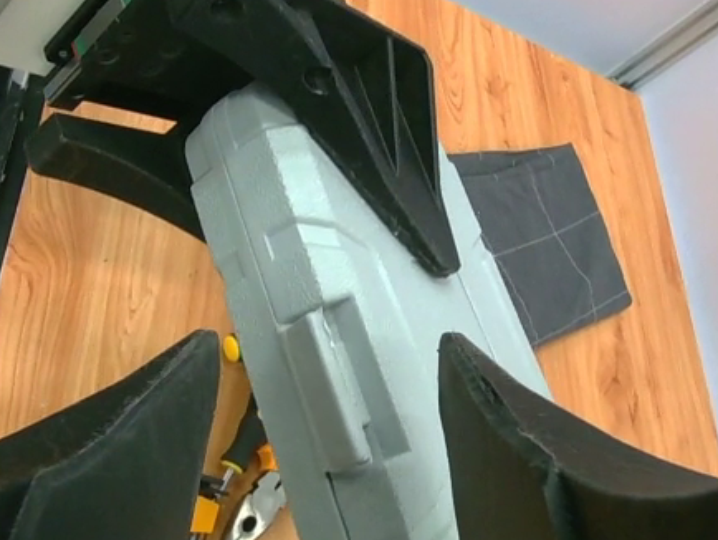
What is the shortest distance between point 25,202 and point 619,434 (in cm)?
54.4

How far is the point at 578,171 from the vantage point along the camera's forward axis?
2.260 feet

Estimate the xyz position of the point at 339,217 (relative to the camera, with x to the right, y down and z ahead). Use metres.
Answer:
(-0.005, -0.015, 0.185)

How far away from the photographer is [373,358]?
17.2 centimetres

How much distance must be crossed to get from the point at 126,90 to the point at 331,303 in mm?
96

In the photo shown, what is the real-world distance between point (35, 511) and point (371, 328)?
4.59 inches

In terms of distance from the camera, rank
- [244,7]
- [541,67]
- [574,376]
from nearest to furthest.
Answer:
1. [244,7]
2. [574,376]
3. [541,67]

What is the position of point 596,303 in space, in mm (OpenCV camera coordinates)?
(235, 34, 639)

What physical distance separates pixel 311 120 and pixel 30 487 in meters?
0.141

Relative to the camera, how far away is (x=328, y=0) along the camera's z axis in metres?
0.181

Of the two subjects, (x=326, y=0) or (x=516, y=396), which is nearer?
(x=516, y=396)

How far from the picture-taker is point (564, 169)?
0.681 meters

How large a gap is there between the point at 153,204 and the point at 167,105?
0.110ft

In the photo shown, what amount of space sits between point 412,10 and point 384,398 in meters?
0.612

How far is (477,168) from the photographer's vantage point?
621 millimetres

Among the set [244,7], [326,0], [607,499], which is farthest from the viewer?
[326,0]

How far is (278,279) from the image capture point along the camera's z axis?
7.22 inches

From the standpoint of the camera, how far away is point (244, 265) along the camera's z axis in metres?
0.191

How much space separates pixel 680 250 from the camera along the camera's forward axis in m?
0.793

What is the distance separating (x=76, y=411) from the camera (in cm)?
9.5

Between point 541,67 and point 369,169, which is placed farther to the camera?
point 541,67

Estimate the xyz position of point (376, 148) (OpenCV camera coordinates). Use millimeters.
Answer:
(5, -37, 196)

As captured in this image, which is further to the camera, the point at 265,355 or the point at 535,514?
the point at 265,355
